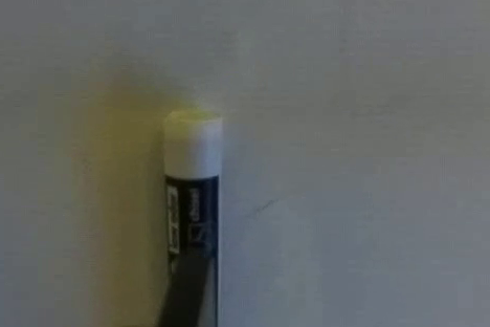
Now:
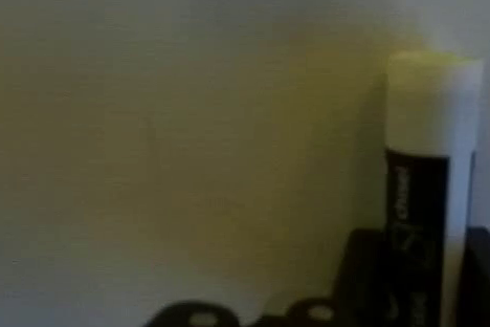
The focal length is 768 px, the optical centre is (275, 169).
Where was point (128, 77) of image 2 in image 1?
[75, 131]
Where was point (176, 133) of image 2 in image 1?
[106, 167]
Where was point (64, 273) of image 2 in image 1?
[30, 255]
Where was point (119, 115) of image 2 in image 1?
[69, 155]
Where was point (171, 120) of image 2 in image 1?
[103, 158]
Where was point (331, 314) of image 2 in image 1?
on the gripper
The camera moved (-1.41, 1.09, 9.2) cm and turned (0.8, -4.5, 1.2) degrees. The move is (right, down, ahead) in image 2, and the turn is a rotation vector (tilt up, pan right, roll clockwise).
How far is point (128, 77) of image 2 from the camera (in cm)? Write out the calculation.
Match in image 1: (75, 131)
Lens distortion: small
Corrected for the turn = (75, 131) rotated by (-0.8, 4.5, -1.2) degrees = (138, 146)
Disparity in y = 146 - 77 = 69 px
Pixels from centre = 146 - 169 = -23 px
Depth = (focal length · move down - pixels from centre · move ahead) / disparity = (768 · 1.09 - (-23) · 9.2) / 69 = (837.12 - (-211.6)) / 69 = 1048.72 / 69 = 15.2 cm
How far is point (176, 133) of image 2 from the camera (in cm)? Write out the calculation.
Match in image 1: (106, 167)
Lens distortion: small
Corrected for the turn = (106, 167) rotated by (-0.8, 4.5, -1.2) degrees = (168, 181)
Disparity in y = 181 - 133 = 48 px
Pixels from centre = 181 - 169 = 12 px
Depth = (focal length · move down - pixels from centre · move ahead) / disparity = (768 · 1.09 - 12 · 9.2) / 48 = (837.12 - 110.4) / 48 = 726.72 / 48 = 15.1 cm
